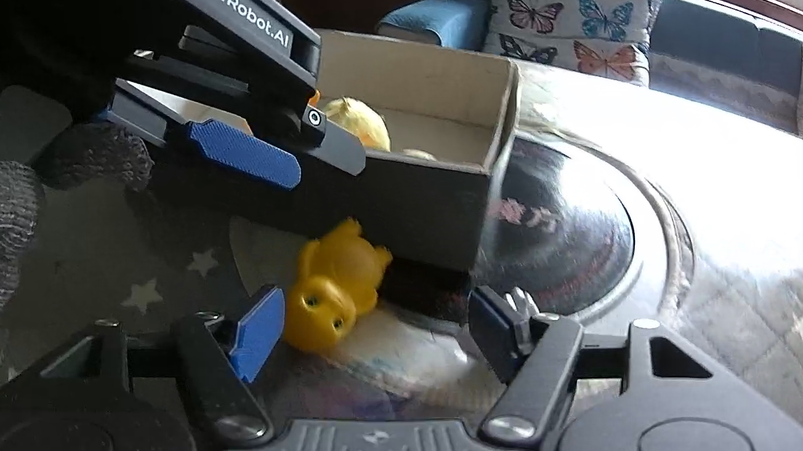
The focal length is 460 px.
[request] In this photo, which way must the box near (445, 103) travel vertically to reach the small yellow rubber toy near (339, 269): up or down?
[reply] Down
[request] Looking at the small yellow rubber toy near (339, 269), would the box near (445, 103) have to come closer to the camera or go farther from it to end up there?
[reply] Closer
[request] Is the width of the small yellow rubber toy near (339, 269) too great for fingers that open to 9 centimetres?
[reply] No
